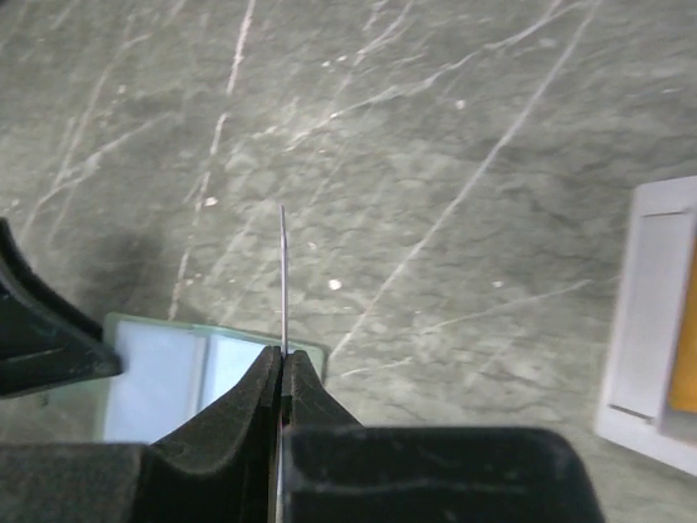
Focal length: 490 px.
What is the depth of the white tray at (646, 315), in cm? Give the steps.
Real size ~ 12.1 cm
Opposite edges: (644, 184), (644, 454)
Size in the image = 454 - 184 = 270 px
Distance = focal length * real size / size in the image = 490 * 12.1 / 270 = 22.0 cm
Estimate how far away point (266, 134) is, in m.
0.339
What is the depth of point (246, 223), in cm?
34.3
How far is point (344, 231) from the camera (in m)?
0.315
